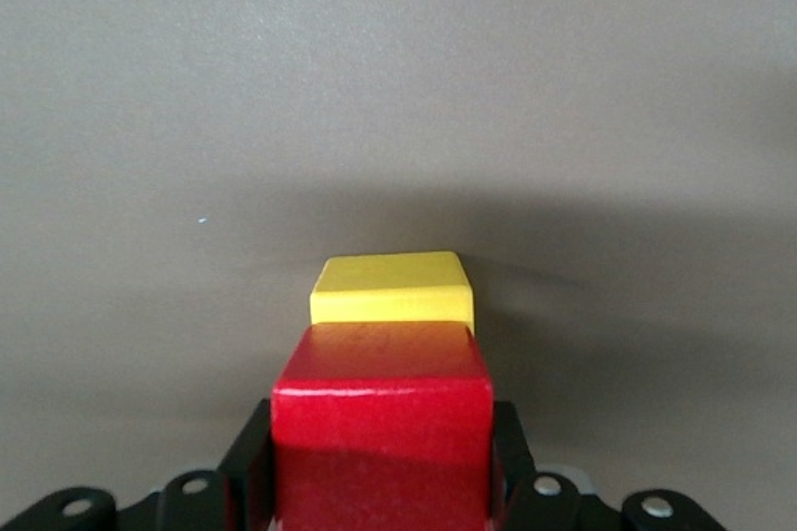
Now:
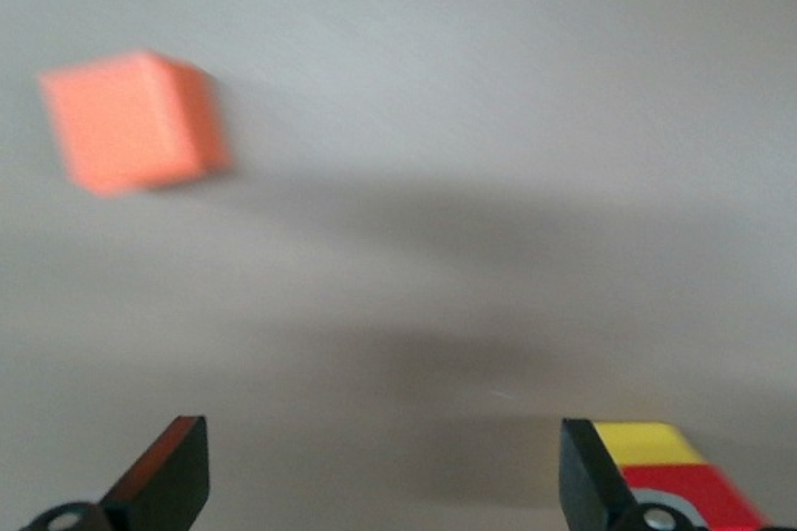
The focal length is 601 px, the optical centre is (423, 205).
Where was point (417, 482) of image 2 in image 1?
[93, 359]
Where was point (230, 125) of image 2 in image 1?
out of view
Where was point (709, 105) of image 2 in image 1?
out of view
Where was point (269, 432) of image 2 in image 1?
out of view
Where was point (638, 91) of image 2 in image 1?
out of view
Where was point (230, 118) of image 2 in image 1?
out of view
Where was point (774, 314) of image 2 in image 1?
[587, 76]
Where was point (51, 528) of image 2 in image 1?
on the gripper
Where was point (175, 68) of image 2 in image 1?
out of view
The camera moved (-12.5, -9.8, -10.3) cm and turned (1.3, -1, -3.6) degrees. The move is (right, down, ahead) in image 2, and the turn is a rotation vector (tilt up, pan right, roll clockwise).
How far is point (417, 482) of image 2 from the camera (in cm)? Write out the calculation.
In image 1: (93, 359)
Lens distortion: small
Without the rotation = (93, 359) rotated by (-1.3, 1, 3.6) degrees = (95, 351)
Disparity in x = 95 − 417 = -322 px
Pixels from centre = 95 − 423 = -328 px
Depth = (focal length × move right − pixels from centre × move ahead) / disparity = (601 × (-12.5) − (-328) × (-10.3)) / (-322) = (-7512.5 − 3378.4) / (-322) = -10890.9 / (-322) = 33.8 cm
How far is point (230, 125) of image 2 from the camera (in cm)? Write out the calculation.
In image 1: out of view, so can't triangulate
Estimated depth ≈ 30.6 cm
